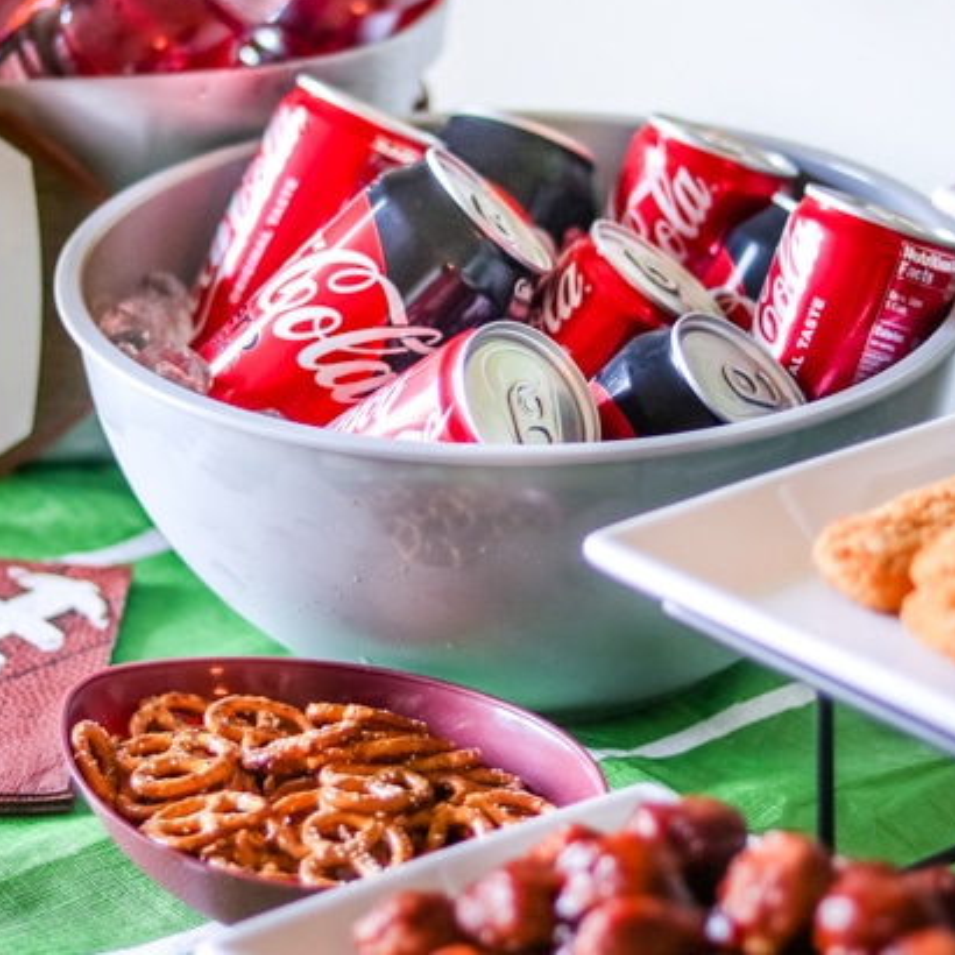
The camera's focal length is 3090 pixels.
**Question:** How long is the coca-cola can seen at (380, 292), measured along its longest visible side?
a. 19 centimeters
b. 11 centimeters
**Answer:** b

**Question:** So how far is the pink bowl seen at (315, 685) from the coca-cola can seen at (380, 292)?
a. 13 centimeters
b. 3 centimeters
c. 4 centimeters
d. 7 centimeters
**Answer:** a

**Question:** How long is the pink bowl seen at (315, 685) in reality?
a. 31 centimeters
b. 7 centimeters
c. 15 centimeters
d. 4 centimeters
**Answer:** c

